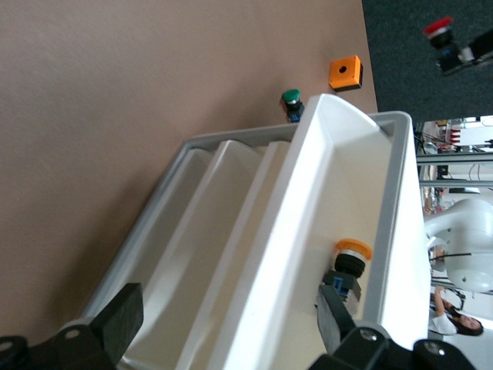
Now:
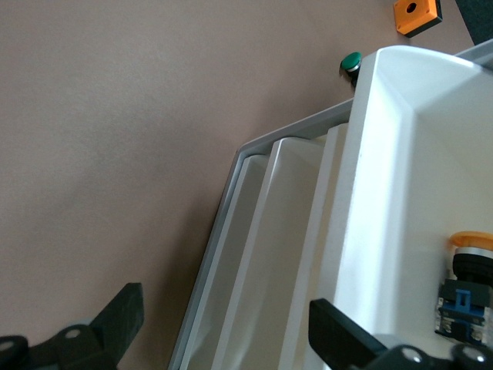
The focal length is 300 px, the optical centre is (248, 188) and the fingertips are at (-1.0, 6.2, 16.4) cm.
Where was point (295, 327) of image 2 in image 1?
[213, 295]
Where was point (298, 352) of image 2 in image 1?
[214, 313]
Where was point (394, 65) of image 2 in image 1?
[329, 109]
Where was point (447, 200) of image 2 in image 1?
[341, 216]
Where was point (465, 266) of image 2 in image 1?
[343, 262]
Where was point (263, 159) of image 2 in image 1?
[206, 154]
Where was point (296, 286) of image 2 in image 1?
[218, 268]
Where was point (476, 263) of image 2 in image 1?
[350, 261]
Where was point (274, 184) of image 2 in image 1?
[214, 178]
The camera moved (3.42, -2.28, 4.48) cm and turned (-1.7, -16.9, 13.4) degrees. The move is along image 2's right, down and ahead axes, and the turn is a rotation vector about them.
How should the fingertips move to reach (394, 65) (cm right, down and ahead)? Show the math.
In image 1: (329, 109)
Lens distortion: small
With the camera's turn undone = (329, 109) rotated by (1.7, 16.9, -13.4) degrees = (410, 58)
Disparity in x = 410 − 394 = 16 px
Pixels from centre = 410 − 248 = 162 px
Depth = (focal length × move right − pixels from centre × move ahead) / disparity = (300 × 3.42 − 162 × 4.48) / 16 = (1026 − 725.76) / 16 = 300.24 / 16 = 18.8 cm
Right of the camera = (x − centre x) × depth / focal length = (394 − 248) × 18.8 / 300 = 9.1 cm
Down from the camera = (y − centre y) × depth / focal length = (65 − 188) × 18.8 / 300 = -7.7 cm
From the fingertips = (right, down, depth) − fingertips = (9.1, -7.7, 18.8) − (-1.0, 6.2, 16.4) = (10.1, -13.9, 2.4) cm
Between the fingers? no
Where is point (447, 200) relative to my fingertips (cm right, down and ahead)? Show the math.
In image 1: (341, 216)
Lens distortion: small
With the camera's turn undone = (341, 216) rotated by (1.7, 16.9, -13.4) degrees = (454, 174)
Disparity in y = 174 − 200 = -26 px
Pixels from centre = 174 − 188 = -14 px
Depth = (focal length × move down − pixels from centre × move ahead) / disparity = (300 × (-2.28) − (-14) × 4.48) / (-26) = (-684 − (-62.72)) / (-26) = -621.28 / (-26) = 23.9 cm
Right of the camera ≈ 16.1 cm
Down from the camera ≈ 1.0 cm
From the fingertips = (right, down, depth) − fingertips = (16.1, 1.0, 23.9) − (-1.0, 6.2, 16.4) = (17.1, -5.2, 7.5) cm
Between the fingers? no
